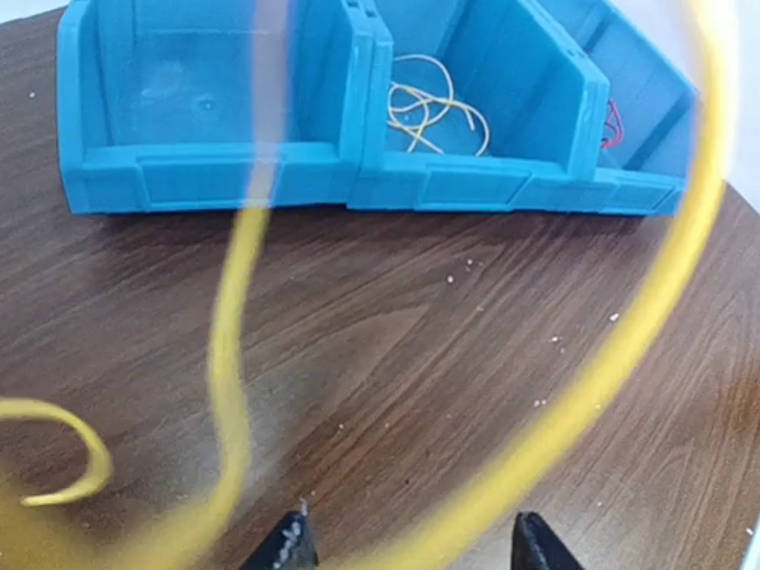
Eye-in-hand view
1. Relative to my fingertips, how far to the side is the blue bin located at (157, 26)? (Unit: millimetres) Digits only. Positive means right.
-214
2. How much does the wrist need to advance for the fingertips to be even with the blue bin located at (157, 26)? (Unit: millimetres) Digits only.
346
